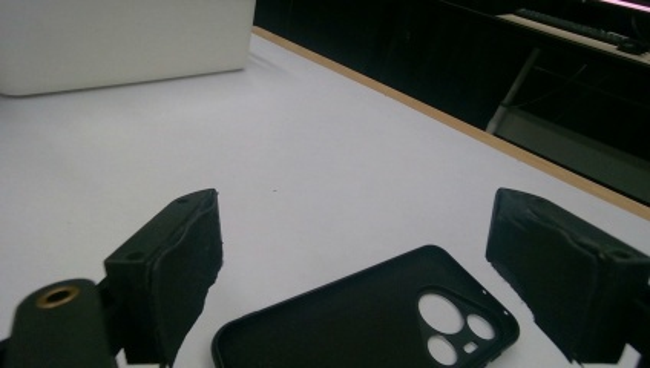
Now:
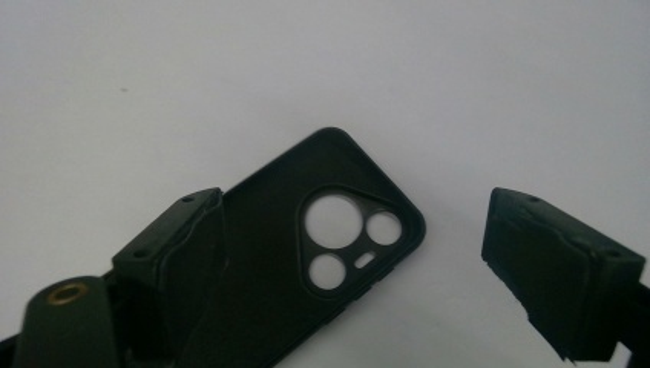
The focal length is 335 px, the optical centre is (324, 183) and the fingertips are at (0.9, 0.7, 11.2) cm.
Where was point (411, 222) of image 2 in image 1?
[504, 325]
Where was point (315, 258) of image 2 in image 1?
[430, 337]
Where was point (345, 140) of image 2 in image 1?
[445, 256]
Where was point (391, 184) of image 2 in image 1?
[486, 293]
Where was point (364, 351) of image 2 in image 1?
out of view
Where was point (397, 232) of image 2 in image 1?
[492, 331]
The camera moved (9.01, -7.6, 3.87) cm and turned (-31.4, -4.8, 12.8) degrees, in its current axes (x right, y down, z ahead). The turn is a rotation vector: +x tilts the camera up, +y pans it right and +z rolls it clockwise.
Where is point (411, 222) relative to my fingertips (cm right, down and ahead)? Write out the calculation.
In image 1: (504, 325)
Lens distortion: small
Without the rotation = (504, 325) rotated by (31.4, 4.8, -12.8) degrees = (540, 90)
Shift in y = 90 - 222 = -132 px
Pixels from centre = 90 - 183 = -93 px
Depth = (focal length × move down - pixels from centre × move ahead) / shift = (335 × (-7.6) - (-93) × 3.87) / (-132) = (-2546 - (-359.91)) / (-132) = -2186.09 / (-132) = 16.6 cm
Right of the camera = (x - centre x) × depth / focal length = (411 - 324) × 16.6 / 335 = 4.3 cm
Down from the camera = (y - centre y) × depth / focal length = (222 - 183) × 16.6 / 335 = 1.9 cm
Offset = (right, down, depth) - fingertips = (4.3, 1.9, 16.6) - (0.9, 0.7, 11.2) = (3.4, 1.2, 5.4) cm
Between the fingers? no
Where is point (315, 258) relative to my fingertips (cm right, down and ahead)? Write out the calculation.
In image 1: (430, 337)
Lens distortion: small
Without the rotation = (430, 337) rotated by (31.4, 4.8, -12.8) degrees = (464, 118)
Shift in x = 464 - 315 = 149 px
Pixels from centre = 464 - 324 = 140 px
Depth = (focal length × move right - pixels from centre × move ahead) / shift = (335 × 9.01 - 140 × 3.87) / 149 = (3018.35 - 541.8) / 149 = 2476.55 / 149 = 16.6 cm
Right of the camera = (x - centre x) × depth / focal length = (315 - 324) × 16.6 / 335 = -0.4 cm
Down from the camera = (y - centre y) × depth / focal length = (258 - 183) × 16.6 / 335 = 3.7 cm
Offset = (right, down, depth) - fingertips = (-0.4, 3.7, 16.6) - (0.9, 0.7, 11.2) = (-1.3, 3.0, 5.4) cm
Between the fingers? no
